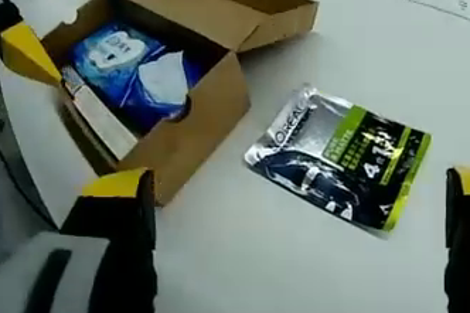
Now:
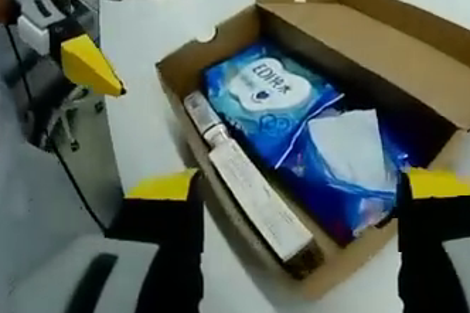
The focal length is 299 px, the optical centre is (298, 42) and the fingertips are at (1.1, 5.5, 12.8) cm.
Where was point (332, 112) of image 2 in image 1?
[154, 58]
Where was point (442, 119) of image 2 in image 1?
[219, 47]
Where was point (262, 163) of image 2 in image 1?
[112, 105]
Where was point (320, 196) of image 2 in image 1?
[145, 116]
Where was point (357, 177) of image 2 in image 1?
[168, 98]
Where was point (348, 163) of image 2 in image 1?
[163, 90]
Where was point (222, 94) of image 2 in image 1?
[86, 63]
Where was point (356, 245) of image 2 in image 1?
[153, 135]
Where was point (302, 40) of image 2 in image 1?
[139, 12]
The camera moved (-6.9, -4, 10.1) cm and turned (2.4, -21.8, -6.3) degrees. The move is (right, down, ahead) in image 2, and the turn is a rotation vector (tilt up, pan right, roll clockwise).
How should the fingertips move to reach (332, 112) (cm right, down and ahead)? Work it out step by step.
Same point in image 1: (154, 58)
Lens distortion: too large to triangulate
Estimated depth: about 26.4 cm
Right of the camera: about 3.1 cm
Down from the camera: about 6.3 cm
Offset = (right, down, depth) - fingertips = (3.1, 6.3, 26.4) - (1.1, 5.5, 12.8) = (2.0, 0.8, 13.6) cm
If I closed now, would that point be between the fingertips? no
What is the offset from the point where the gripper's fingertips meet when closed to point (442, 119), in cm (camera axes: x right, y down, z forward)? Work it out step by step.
Same point in image 1: (219, 47)
Lens distortion: too large to triangulate
Estimated depth: about 19.0 cm
Right of the camera: about 10.2 cm
Down from the camera: about 5.5 cm
Offset = (right, down, depth) - fingertips = (10.2, 5.5, 19.0) - (1.1, 5.5, 12.8) = (9.1, 0.0, 6.2) cm
If I closed now, would that point be between the fingertips? no
